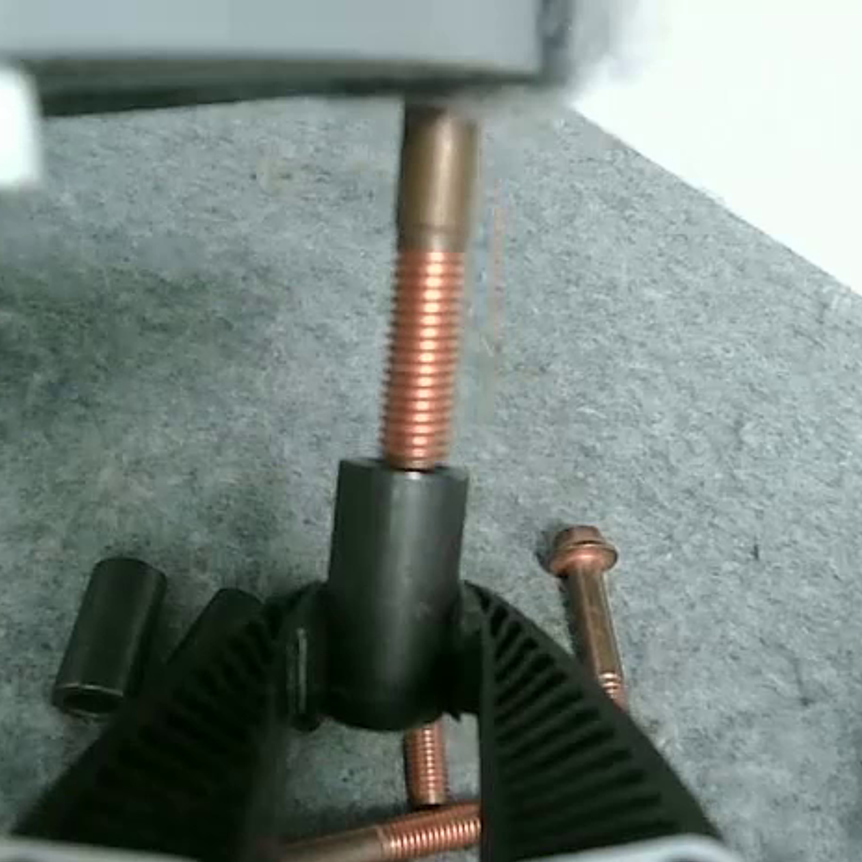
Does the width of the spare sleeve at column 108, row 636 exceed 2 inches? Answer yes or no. No
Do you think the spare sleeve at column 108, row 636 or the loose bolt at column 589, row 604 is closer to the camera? The spare sleeve
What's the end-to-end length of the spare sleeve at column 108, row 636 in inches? ~1.4 inches
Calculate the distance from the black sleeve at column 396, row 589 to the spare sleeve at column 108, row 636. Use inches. ~3.9 inches
